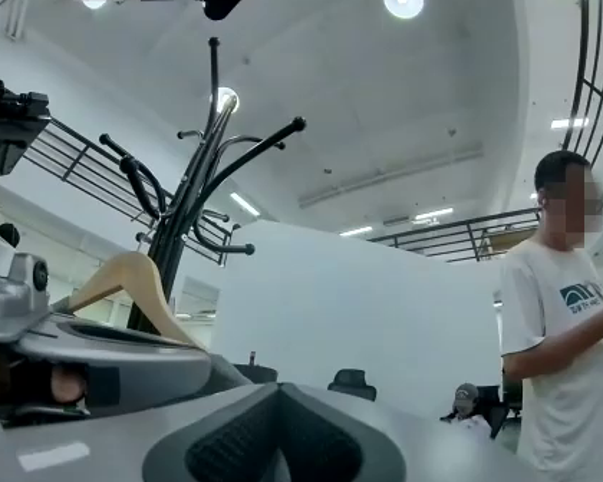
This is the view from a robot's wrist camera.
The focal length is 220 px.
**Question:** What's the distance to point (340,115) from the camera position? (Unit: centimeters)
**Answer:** About 432.4 cm

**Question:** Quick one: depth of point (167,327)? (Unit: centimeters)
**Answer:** About 17.6 cm

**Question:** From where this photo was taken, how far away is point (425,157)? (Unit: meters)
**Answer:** About 4.841 m

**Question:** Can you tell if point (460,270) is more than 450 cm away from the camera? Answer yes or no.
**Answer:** No

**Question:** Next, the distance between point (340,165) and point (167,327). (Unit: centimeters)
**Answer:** About 558.8 cm

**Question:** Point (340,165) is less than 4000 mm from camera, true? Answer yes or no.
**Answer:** No

